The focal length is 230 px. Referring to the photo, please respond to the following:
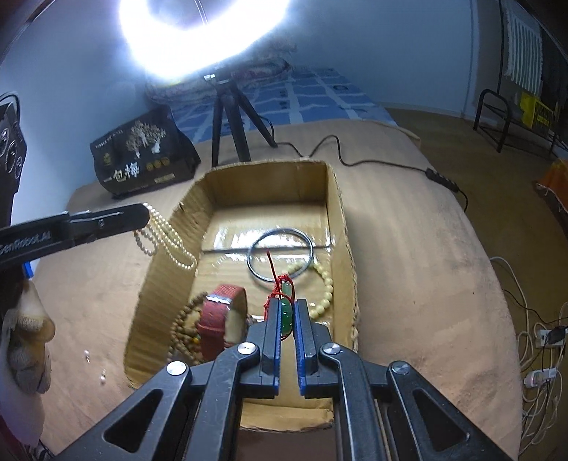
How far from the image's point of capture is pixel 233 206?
1.012 feet

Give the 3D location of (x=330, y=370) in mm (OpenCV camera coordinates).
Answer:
(17, 49, 68)

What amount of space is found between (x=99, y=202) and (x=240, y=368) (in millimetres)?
603

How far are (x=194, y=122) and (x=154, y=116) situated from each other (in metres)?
0.427

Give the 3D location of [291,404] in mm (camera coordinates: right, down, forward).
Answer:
(6, 140, 143)

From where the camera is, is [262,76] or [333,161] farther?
[262,76]

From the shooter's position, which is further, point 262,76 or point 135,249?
point 262,76

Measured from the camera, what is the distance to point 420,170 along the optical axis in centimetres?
32.8

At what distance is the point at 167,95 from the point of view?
86.0 cm

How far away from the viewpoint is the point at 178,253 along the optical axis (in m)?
0.227

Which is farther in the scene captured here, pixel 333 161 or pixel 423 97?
pixel 423 97

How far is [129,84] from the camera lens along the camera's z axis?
715 millimetres

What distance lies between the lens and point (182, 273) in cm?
22.5

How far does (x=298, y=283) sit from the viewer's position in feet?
0.723

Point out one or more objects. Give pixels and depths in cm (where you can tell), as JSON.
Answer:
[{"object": "cream bead bracelet", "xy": [328, 281]}, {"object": "brown bead string", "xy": [180, 319]}, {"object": "green pendant", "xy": [287, 313], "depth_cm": 11.5}, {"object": "cardboard box", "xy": [336, 209]}, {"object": "red cord", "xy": [276, 283]}, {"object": "red watch strap", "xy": [218, 320], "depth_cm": 13.8}]

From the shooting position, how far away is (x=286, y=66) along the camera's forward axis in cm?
84.3

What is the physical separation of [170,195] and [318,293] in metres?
0.322

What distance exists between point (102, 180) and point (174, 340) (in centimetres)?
41.4
